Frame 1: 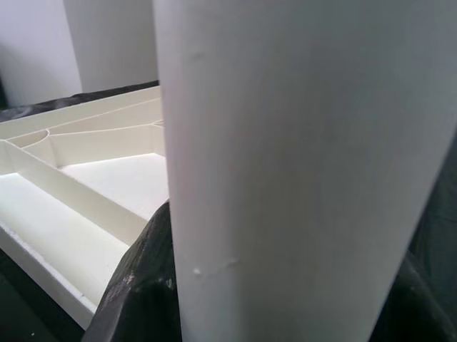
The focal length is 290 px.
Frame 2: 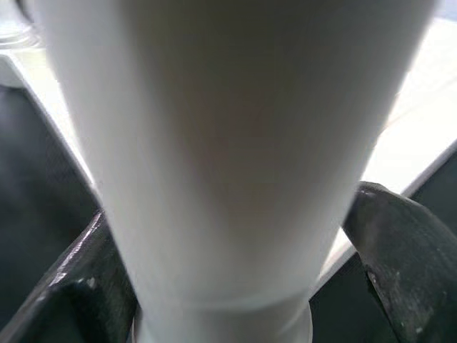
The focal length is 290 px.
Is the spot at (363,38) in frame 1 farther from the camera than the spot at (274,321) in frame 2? no
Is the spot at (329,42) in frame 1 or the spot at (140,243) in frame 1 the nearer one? the spot at (329,42) in frame 1
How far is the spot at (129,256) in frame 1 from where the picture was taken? 6.7 centimetres
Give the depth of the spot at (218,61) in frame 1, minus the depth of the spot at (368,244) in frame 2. -3.2 centimetres
